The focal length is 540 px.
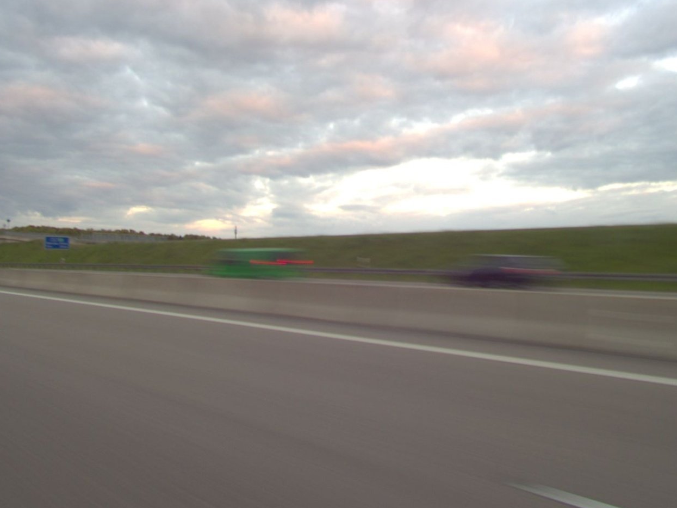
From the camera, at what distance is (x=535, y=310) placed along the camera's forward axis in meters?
8.44

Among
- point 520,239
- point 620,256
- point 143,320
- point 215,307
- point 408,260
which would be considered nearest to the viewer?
point 143,320

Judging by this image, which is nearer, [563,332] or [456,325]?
[563,332]

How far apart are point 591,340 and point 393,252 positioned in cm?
3263

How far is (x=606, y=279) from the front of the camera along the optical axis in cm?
1889

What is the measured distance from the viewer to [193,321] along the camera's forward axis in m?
12.2

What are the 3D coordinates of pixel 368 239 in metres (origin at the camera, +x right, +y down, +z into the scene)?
(2.46, -1.13, 44.06)

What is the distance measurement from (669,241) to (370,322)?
24.5 m

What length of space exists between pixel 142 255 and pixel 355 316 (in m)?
62.6

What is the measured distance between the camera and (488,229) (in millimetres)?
37295

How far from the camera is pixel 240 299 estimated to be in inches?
542

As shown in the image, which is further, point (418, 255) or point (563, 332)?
point (418, 255)

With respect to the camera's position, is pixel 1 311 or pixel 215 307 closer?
pixel 215 307

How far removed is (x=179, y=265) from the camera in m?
58.8

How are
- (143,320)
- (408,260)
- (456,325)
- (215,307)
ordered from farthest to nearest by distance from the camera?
1. (408,260)
2. (215,307)
3. (143,320)
4. (456,325)

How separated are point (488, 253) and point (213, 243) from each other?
3484 cm

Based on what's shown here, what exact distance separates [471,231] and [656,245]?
40.1 ft

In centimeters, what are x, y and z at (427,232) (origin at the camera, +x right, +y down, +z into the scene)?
(678, -159, 4097)

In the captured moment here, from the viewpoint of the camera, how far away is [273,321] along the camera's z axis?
12.0 metres

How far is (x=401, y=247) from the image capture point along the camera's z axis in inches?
1601

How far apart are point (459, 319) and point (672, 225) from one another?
26.0 meters

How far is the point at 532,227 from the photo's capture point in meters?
35.0

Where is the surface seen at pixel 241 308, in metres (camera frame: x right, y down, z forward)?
(-2.40, 1.31, 13.52)
